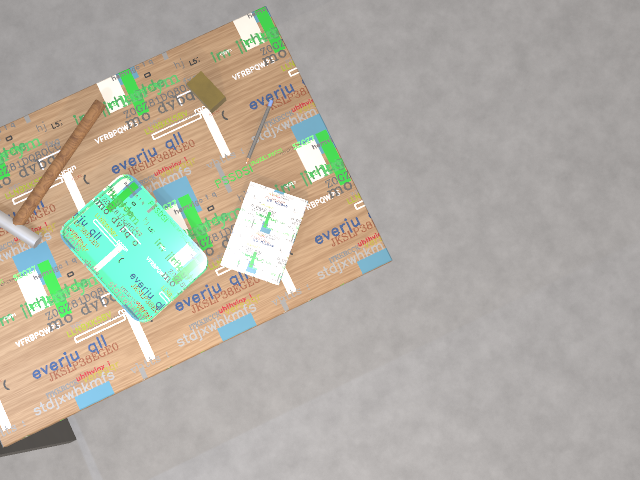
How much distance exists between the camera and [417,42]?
2.830 metres

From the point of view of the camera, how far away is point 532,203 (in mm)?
2769

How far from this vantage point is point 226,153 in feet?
6.875

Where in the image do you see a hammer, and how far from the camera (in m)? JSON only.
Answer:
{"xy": [49, 179], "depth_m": 2.060}

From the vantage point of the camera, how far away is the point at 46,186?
2.060m

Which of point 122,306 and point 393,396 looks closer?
point 122,306

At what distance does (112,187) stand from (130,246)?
124 millimetres

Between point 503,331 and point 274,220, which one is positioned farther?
point 503,331

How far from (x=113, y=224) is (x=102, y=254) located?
0.207ft

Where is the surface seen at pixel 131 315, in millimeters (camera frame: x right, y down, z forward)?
(-364, 146, 2024)

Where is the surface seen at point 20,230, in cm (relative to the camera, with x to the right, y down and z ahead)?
(-58.4, -1.9, 204.3)

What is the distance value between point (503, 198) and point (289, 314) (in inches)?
25.28

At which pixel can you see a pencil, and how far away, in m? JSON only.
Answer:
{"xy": [259, 130], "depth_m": 2.096}

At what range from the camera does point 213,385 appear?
8.832 feet

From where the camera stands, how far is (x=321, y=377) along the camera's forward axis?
269.7 centimetres

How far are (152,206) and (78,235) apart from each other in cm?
15.6

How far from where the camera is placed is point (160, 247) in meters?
2.064

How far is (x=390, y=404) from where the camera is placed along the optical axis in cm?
268.9
